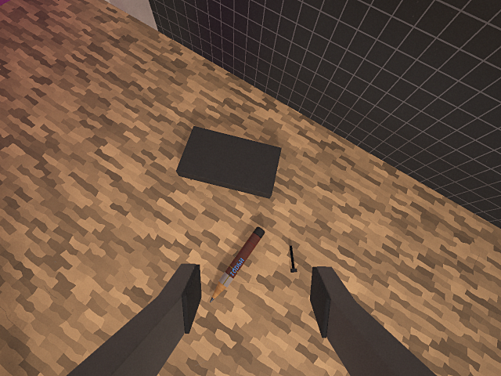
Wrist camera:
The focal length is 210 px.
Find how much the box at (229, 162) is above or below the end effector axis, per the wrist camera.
up 0.039 m
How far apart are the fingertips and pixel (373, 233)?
approximately 0.287 m
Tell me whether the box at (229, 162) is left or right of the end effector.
left
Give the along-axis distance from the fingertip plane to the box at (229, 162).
approximately 0.227 m
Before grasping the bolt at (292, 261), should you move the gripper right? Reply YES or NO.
YES
